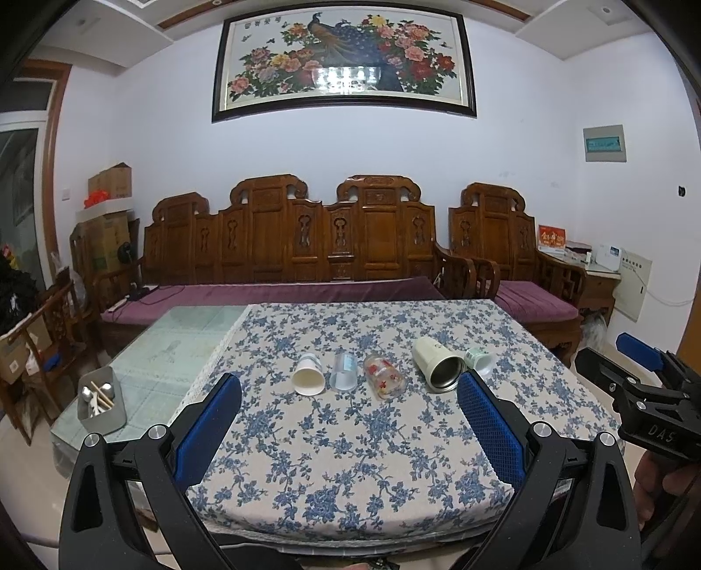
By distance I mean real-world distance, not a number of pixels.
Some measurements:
The distance separating pixel (423, 382) and pixel (292, 191) is roughly 56 inches.
Pixel (313, 464) appears at a camera distance of 15 inches.
The Euclidean distance from pixel (389, 91) to pixel (369, 157) measures 20 inches.
Out of pixel (389, 91) and pixel (222, 495), the one further from the camera is pixel (389, 91).
Taking depth into account, pixel (313, 464) and pixel (222, 495) are 6 inches apart.
Of pixel (557, 364) and pixel (292, 191), the shallower in depth is pixel (557, 364).
